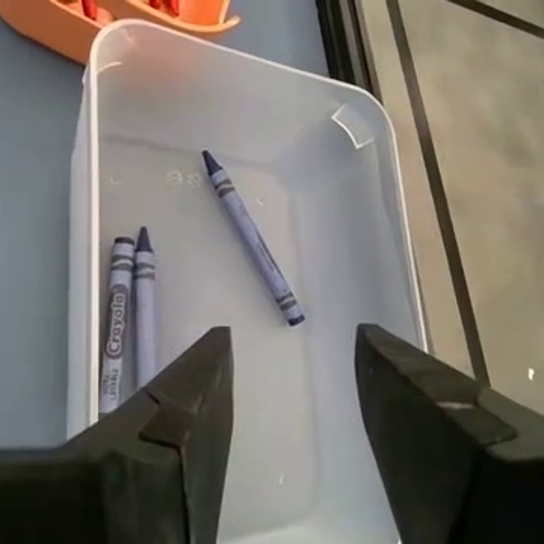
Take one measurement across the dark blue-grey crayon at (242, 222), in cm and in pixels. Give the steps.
Real size ≈ 9.1 cm
Edge pixels: (204, 151), (297, 322)
Size in pixels = sqrt((297 - 204)^2 + (322 - 151)^2) = 195 px
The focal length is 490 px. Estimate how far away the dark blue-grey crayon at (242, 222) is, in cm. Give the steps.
Distance from the camera = focal length * real size / size in pixels = 490 * 9.1 / 195 = 22.9 cm
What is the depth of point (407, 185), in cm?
165.0
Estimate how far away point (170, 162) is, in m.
0.225
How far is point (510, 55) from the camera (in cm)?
223.8
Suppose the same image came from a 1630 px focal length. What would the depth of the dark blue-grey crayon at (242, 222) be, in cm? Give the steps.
Distance from the camera = focal length * real size / size in pixels = 1630 * 9.1 / 195 = 76.1 cm
